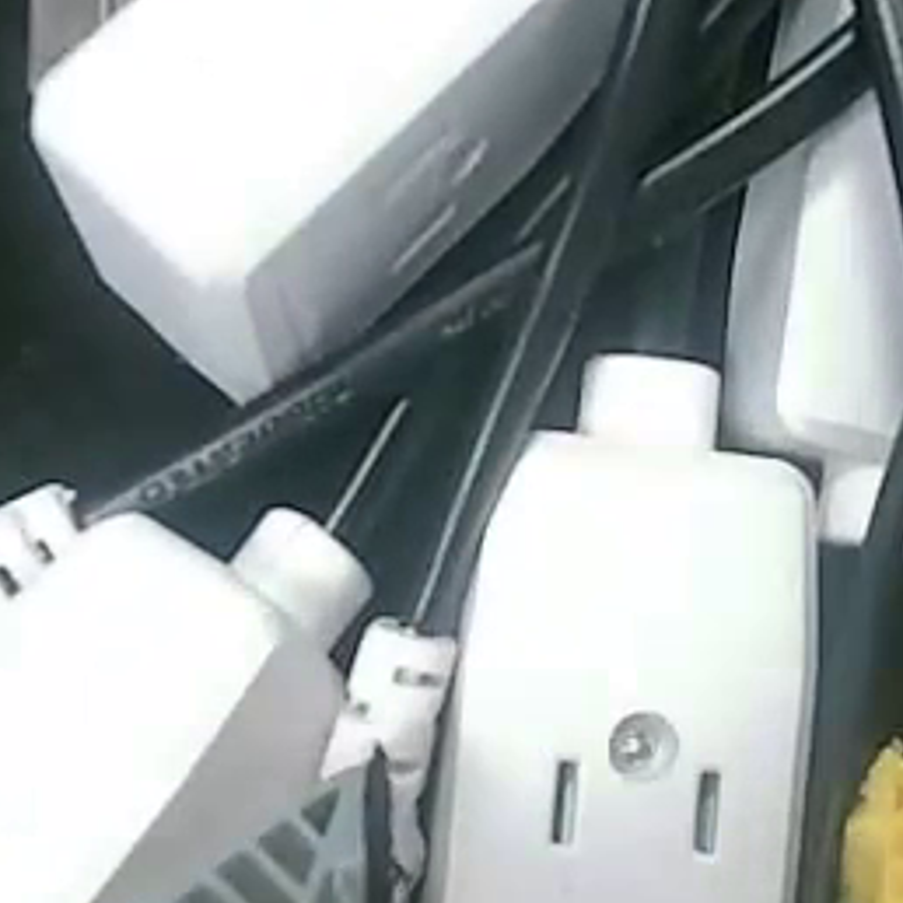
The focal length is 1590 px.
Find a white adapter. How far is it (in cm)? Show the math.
Position in the image: (624, 750)
Edge pixels: (455, 688), (810, 725)
Apparent size = sqrt((810 - 455)^2 + (725 - 688)^2) = 357 px
True size ≈ 3.0 cm
Distance = focal length * true size / apparent size = 1590 * 3.0 / 357 = 13.4 cm
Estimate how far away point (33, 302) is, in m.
0.142
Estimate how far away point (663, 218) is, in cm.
13.3
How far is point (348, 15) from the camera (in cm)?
11.3
